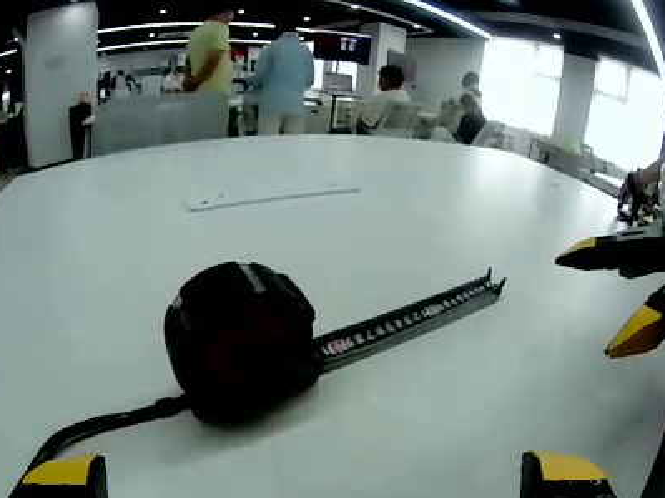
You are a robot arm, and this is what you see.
**Depth reading at pixel (230, 161) in centimeters? A rough figure will do. Return JSON.**
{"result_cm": 72}

**Tell me if pixel (384, 261) is nearer to the camera than 60 centimeters. Return JSON.**
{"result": true}

**how much farther is pixel (388, 196) compared to pixel (348, 417)
(Unit: centimeters) A rough figure will do. Return JSON.**
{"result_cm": 37}

**Quick one: depth of pixel (529, 347) in centimeters? A rough figure will do. Return JSON.**
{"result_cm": 26}

